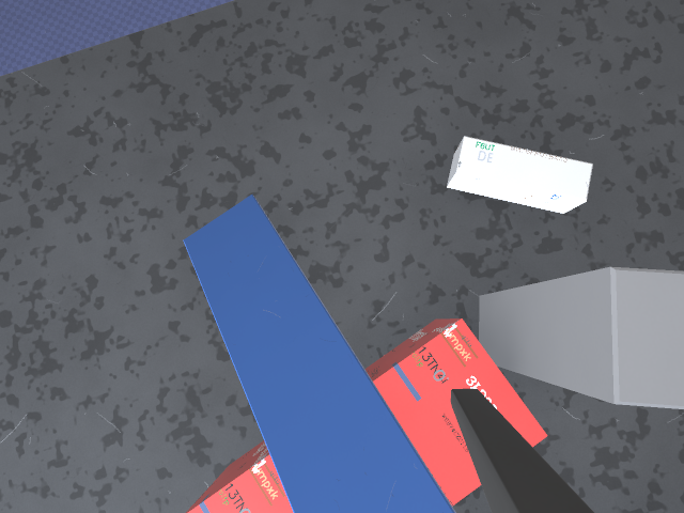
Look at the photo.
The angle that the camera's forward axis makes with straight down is 9°.
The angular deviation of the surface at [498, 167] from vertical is 90°.
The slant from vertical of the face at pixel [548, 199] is 0°.
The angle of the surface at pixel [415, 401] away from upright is 90°.
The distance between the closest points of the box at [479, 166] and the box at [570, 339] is 4.5 cm.
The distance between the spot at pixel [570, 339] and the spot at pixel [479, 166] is 10.4 cm.
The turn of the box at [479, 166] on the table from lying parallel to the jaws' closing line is 16°.
